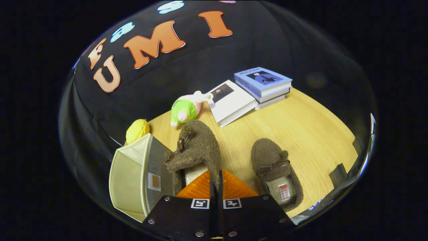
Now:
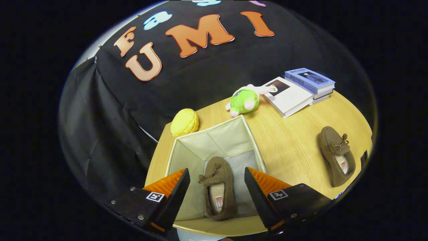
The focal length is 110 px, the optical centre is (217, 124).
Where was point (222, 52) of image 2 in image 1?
[174, 58]
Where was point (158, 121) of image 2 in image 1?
[123, 128]
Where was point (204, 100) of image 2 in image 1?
[159, 108]
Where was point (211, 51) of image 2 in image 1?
[163, 59]
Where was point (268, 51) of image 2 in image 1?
[222, 53]
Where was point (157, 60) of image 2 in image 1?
[116, 73]
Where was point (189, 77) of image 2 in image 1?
[143, 87]
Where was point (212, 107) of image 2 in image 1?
[164, 116]
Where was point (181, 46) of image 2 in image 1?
[135, 58]
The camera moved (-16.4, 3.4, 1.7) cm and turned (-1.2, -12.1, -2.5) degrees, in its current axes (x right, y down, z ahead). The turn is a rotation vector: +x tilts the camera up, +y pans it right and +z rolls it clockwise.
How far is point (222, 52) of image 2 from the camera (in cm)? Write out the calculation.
In image 1: (174, 58)
Lens distortion: too large to triangulate
Estimated depth ≈ 50.3 cm
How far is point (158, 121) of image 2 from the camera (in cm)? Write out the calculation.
In image 1: (123, 128)
Lens distortion: too large to triangulate
Estimated depth ≈ 86.3 cm
